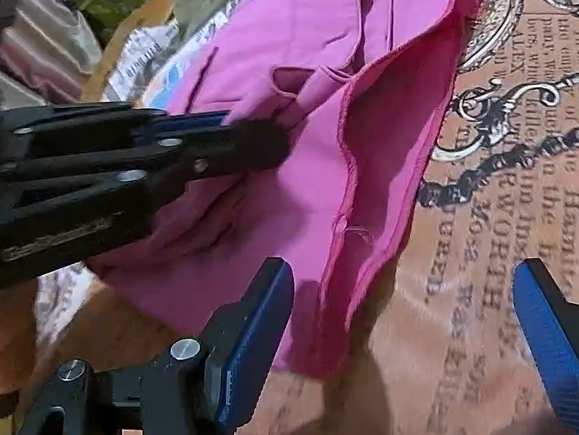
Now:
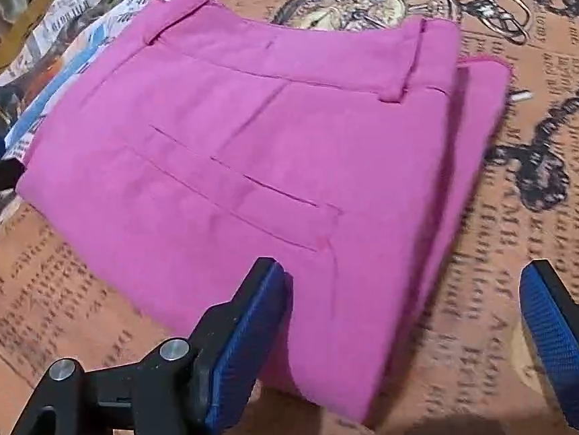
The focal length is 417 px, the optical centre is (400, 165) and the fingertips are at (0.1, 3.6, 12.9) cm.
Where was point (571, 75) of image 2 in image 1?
out of view
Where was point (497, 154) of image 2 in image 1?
[577, 137]
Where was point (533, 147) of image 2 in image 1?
out of view
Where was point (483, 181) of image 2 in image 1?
[564, 168]
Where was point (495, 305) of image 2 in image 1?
out of view
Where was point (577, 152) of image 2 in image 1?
out of view
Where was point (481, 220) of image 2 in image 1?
[565, 209]
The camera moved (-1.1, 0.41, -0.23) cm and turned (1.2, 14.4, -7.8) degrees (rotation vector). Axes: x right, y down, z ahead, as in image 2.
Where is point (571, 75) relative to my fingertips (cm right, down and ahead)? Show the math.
In image 1: out of view, so can't triangulate
Estimated depth ≈ 21.4 cm
Right of the camera ≈ 9.5 cm
Down from the camera ≈ -5.0 cm
Offset = (right, down, depth) - fingertips = (9.5, -5.0, 21.4) - (0.1, 3.6, 12.9) = (9.4, -8.6, 8.5) cm
Between the fingers? no
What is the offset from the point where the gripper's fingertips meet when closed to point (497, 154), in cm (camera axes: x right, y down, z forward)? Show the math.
In image 1: (577, 137)
Lens distortion: too large to triangulate
Estimated depth ≈ 17.5 cm
Right of the camera = (x - centre x) · depth / focal length = (497 - 400) · 17.5 / 417 = 4.1 cm
Down from the camera = (y - centre y) · depth / focal length = (154 - 165) · 17.5 / 417 = -0.5 cm
Offset = (right, down, depth) - fingertips = (4.1, -0.5, 17.5) - (0.1, 3.6, 12.9) = (4.0, -4.1, 4.6) cm
Between the fingers? no
